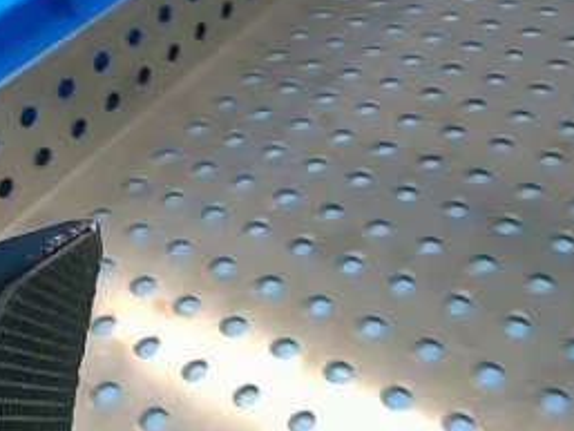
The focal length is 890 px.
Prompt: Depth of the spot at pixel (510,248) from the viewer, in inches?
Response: 9 inches

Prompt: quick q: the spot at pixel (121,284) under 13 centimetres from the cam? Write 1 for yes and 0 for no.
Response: 0

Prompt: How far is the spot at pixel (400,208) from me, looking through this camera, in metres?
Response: 0.26 metres

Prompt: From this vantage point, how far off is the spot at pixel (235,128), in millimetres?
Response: 297 millimetres

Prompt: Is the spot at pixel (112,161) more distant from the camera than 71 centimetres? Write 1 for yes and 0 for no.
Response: 0

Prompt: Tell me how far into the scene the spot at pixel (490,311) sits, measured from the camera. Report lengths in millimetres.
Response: 226 millimetres

